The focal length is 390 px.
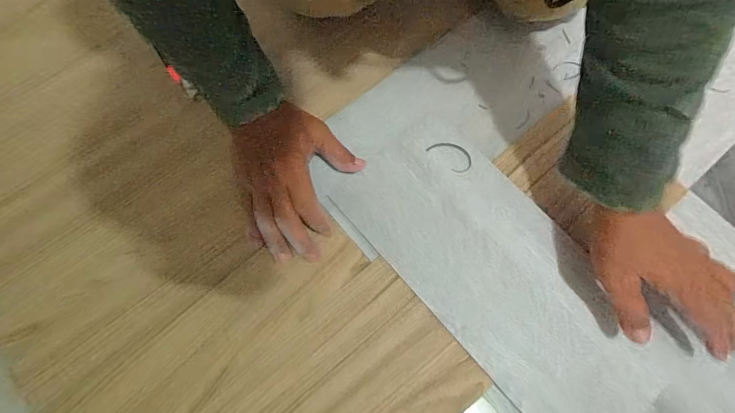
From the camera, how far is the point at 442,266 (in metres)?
0.38

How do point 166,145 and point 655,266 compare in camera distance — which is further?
point 166,145

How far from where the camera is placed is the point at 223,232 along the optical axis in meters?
0.39

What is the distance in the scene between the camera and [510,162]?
41.2 centimetres

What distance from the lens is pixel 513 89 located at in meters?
0.44

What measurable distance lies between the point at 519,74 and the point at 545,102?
0.143ft

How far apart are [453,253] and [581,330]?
133 millimetres

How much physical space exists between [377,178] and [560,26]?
0.950 feet

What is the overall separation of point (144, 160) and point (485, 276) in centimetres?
36.8

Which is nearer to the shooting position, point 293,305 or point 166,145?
point 293,305

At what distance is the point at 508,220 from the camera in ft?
1.28

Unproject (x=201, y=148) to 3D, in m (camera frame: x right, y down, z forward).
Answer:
(-0.171, -0.059, 0.404)

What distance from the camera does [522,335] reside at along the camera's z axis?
1.175 feet

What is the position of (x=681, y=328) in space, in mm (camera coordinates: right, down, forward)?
(287, 111, 357)

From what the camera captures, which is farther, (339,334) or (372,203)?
(372,203)

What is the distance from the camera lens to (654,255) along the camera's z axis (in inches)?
12.49

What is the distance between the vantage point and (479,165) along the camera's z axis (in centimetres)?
40.9

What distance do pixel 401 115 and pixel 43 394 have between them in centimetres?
42.2

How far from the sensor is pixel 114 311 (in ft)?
1.21

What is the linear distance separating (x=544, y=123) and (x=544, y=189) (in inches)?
3.04

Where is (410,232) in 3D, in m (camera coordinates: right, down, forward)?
(0.043, 0.026, 0.388)
